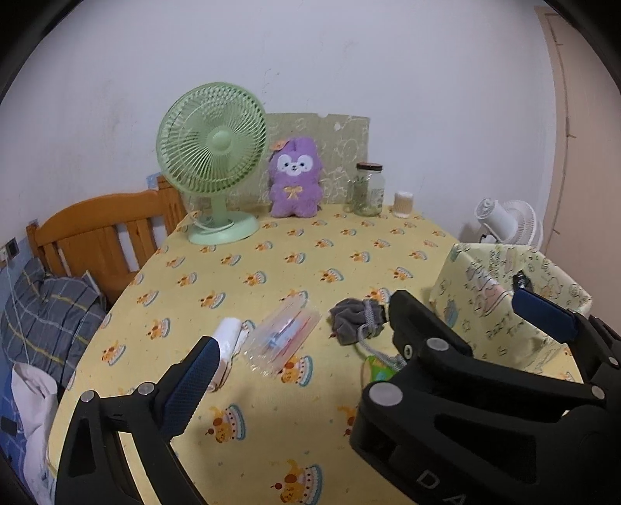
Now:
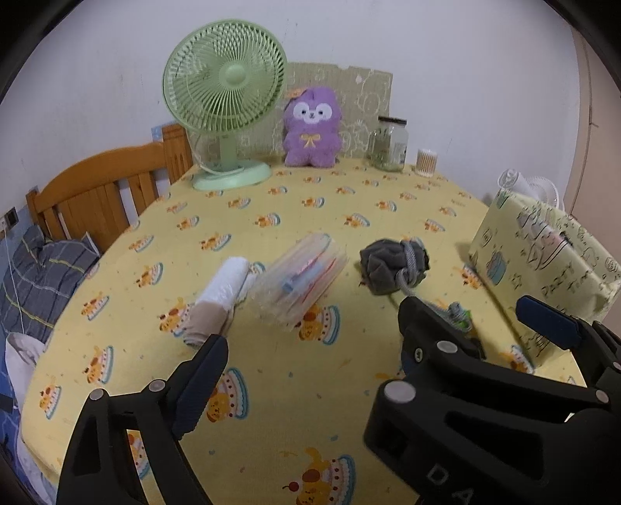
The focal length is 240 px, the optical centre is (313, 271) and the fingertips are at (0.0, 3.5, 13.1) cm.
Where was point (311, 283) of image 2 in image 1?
[289, 339]
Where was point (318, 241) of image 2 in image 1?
[295, 303]
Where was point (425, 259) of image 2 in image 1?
[382, 315]
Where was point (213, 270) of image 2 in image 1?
[212, 327]
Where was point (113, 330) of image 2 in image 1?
[133, 375]
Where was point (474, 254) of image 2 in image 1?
[434, 301]
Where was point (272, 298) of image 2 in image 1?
[260, 352]
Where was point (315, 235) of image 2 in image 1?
[295, 293]
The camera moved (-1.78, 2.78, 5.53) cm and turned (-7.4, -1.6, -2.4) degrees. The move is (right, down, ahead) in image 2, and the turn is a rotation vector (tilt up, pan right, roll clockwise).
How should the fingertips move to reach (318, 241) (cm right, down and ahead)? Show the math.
Same point in image 1: (295, 303)
Lens distortion: small
With the camera's turn undone = (295, 303) rotated by (7.4, 1.6, 2.4) degrees = (301, 271)
Disparity in y = 271 - 241 = 30 px
Pixels from centre = 271 - 271 = 0 px
Depth = (focal length × move down - pixels from centre × move ahead) / disparity = (240 × 2.78 - 0 × 5.53) / 30 = (667.2 - 0) / 30 = 667.2 / 30 = 22.2 cm
Right of the camera = (x - centre x) × depth / focal length = (318 - 313) × 22.2 / 240 = 0.5 cm
Down from the camera = (y - centre y) × depth / focal length = (241 - 271) × 22.2 / 240 = -2.8 cm
Offset = (right, down, depth) - fingertips = (0.5, -2.8, 22.2) - (0.0, 3.5, 13.1) = (0.5, -6.3, 9.1) cm
Between the fingers? no
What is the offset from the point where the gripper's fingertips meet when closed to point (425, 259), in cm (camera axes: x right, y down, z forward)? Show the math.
Same point in image 1: (382, 315)
Lens distortion: too large to triangulate
Depth ≈ 19.5 cm
Right of the camera ≈ 9.9 cm
Down from the camera ≈ -1.1 cm
Offset = (right, down, depth) - fingertips = (9.9, -1.1, 19.5) - (0.0, 3.5, 13.1) = (9.9, -4.6, 6.4) cm
Between the fingers? no
